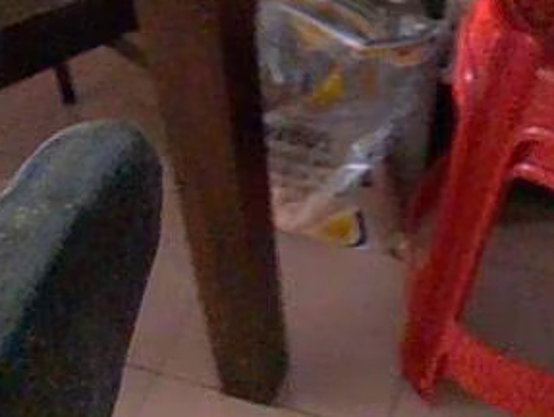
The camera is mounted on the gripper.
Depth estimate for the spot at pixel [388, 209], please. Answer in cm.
102.1 centimetres
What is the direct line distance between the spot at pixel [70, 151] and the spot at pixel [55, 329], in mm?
21 millimetres
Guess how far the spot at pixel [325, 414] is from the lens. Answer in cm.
91.2 centimetres
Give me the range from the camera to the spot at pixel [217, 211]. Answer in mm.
695 millimetres
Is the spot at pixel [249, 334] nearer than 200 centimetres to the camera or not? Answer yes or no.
Yes
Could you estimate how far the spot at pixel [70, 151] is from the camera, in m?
0.087 metres
